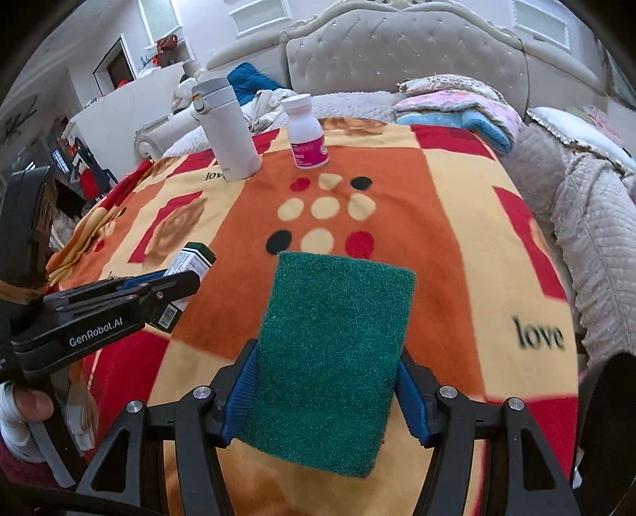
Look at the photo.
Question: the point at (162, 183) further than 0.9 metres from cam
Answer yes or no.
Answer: no

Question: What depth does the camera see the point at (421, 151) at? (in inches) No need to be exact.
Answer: around 12 inches

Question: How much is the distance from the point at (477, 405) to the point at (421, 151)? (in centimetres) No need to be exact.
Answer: around 35 centimetres

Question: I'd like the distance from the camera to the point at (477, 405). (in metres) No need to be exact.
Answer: around 0.07 metres

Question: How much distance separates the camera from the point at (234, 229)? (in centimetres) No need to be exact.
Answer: around 27 centimetres

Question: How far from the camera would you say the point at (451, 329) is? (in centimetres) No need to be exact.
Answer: around 15 centimetres

